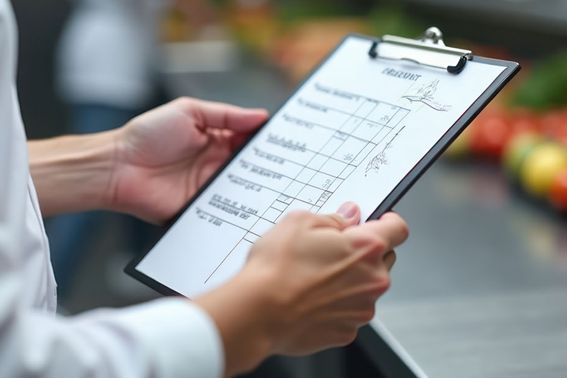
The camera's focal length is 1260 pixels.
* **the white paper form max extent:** 35.6 cm
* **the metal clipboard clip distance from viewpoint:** 112.5 cm
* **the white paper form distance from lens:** 109.6 cm
